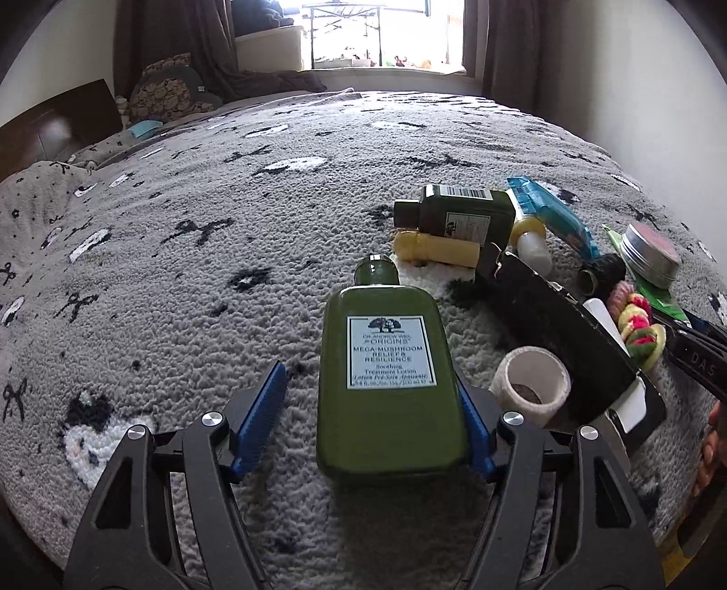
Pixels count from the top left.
(1) am i right that the yellow tube at column 436, row 246 is further from camera than the black carton at column 572, row 345
Answer in JSON.
Solution: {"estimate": true}
(2) How much extra distance from the camera does the bed at column 181, row 272 have compared with the tape roll at column 531, row 384, in centimeters? Answer in JSON.
Solution: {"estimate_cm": 7.0}
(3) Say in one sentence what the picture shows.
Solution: The picture shows a gripper around a green bottle on a patterned grey bedspread, with assorted small items beside it.
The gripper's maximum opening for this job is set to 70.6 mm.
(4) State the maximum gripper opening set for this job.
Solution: The maximum gripper opening is 70.6 mm.
(5) The small green bottle at column 459, row 216 is how far from the camera, in centimeters? Answer in JSON.
Solution: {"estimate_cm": 17.0}
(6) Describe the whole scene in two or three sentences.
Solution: A green bottle with a pale label stands between the jaws of a gripper on a grey, fuzzy bedspread patterned with bows and hearts. To its right is a cluster of small items, including another green bottle lying down, a yellow tube, a white roll, a black carton and a round tin. A bright window with dark curtains is in the background.
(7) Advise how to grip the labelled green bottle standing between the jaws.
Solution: Grip its sides gently, keeping it upright.
(8) How much distance lies between the yellow tube at column 436, row 246 and the black carton at column 572, row 345, point to point, in centimeters? Answer in JSON.
Solution: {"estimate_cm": 10.5}
